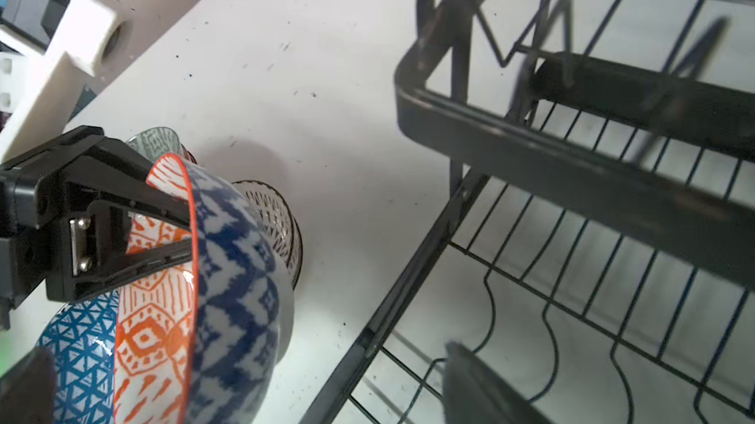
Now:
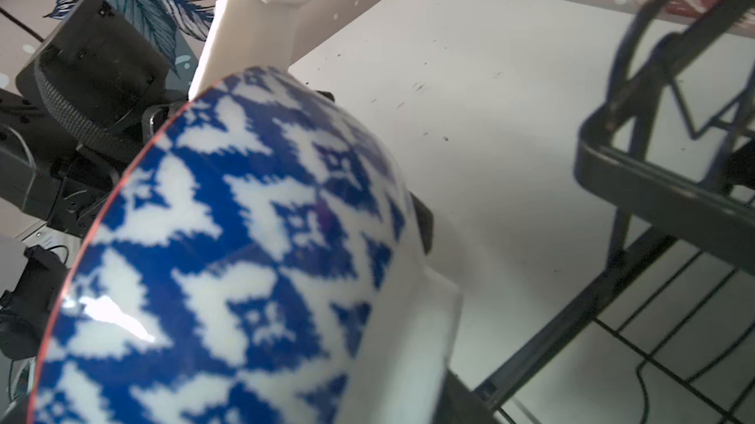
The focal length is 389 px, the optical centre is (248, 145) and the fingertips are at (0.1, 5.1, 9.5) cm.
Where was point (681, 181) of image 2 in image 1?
[489, 118]
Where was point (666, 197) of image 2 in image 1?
[479, 138]
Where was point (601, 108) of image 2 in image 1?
[412, 47]
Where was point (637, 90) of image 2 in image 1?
[443, 21]
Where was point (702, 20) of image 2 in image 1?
out of view
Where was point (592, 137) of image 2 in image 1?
[406, 80]
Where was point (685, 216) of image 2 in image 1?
[497, 153]
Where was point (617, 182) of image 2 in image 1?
[436, 128]
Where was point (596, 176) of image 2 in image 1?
[417, 123]
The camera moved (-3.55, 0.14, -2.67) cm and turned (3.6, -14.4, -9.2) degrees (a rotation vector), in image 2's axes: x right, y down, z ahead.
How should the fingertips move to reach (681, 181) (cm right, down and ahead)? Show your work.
Match in image 1: (489, 118)
Lens distortion: small
Corrected for the turn = (489, 118) rotated by (-3.6, 14.4, 9.2) degrees = (653, 196)
Parallax in x = 653 − 681 = -28 px
Pixels from centre = 653 − 248 = 405 px
Depth = (focal length × move right − pixels from centre × move ahead) ÷ parallax = (389 × (-3.55) − 405 × (-2.67)) ÷ (-28) = (-1380.95 − (-1081.35)) ÷ (-28) = -299.6 ÷ (-28) = 10.7 cm
Right of the camera = (x − centre x) × depth ÷ focal length = (681 − 248) × 10.7 ÷ 389 = 11.9 cm
Down from the camera = (y − centre y) × depth ÷ focal length = (181 − 145) × 10.7 ÷ 389 = 1.0 cm
Offset = (right, down, depth) − fingertips = (11.9, 1.0, 10.7) − (0.1, 5.1, 9.5) = (11.8, -4.1, 1.2) cm
Between the fingers? no
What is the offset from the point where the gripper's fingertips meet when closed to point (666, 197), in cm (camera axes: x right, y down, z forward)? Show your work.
Match in image 1: (479, 138)
Lens distortion: small
Corrected for the turn = (479, 138) rotated by (-3.6, 14.4, 9.2) degrees = (635, 218)
Parallax in x = 635 − 666 = -31 px
Pixels from centre = 635 − 248 = 387 px
Depth = (focal length × move right − pixels from centre × move ahead) ÷ parallax = (389 × (-3.55) − 387 × (-2.67)) ÷ (-31) = (-1380.95 − (-1033.29)) ÷ (-31) = -347.66 ÷ (-31) = 11.2 cm
Right of the camera = (x − centre x) × depth ÷ focal length = (666 − 248) × 11.2 ÷ 389 = 12.0 cm
Down from the camera = (y − centre y) × depth ÷ focal length = (197 − 145) × 11.2 ÷ 389 = 1.5 cm
Offset = (right, down, depth) − fingertips = (12.0, 1.5, 11.2) − (0.1, 5.1, 9.5) = (11.9, -3.6, 1.7) cm
Between the fingers? no
